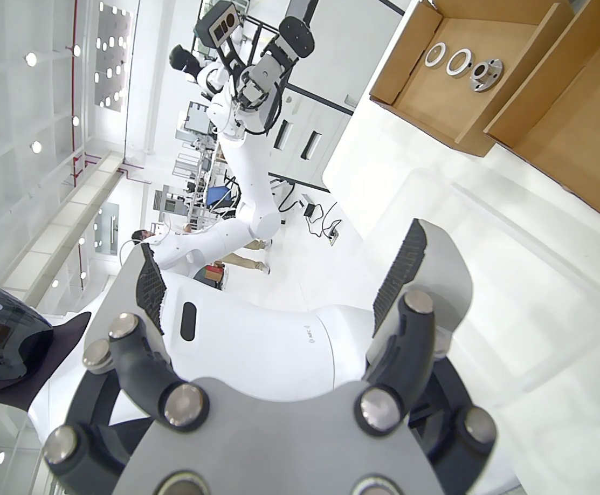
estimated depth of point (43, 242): 12.1 ft
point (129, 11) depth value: 10.9 ft
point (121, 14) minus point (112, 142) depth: -3.7 ft
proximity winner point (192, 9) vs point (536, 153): point (536, 153)
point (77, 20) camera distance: 10.3 ft
